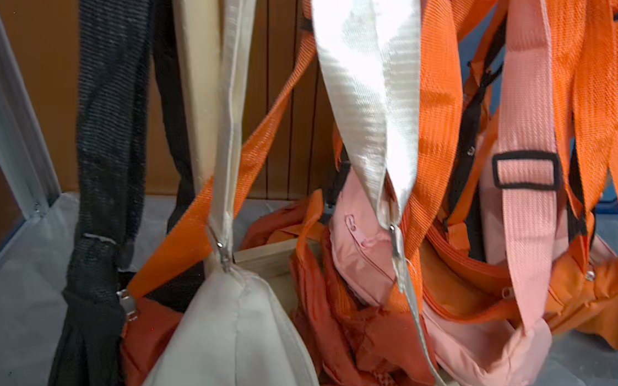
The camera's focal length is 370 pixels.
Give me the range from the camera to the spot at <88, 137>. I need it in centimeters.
It's 18.0 cm away.
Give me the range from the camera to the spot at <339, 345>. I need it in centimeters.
It's 33.5 cm away.
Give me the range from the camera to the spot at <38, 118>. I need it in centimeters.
It's 62.3 cm away.
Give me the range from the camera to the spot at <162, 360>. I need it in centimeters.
It's 28.3 cm away.
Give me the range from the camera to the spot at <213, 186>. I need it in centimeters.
It's 21.4 cm away.
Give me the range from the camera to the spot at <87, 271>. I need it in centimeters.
It's 21.1 cm away.
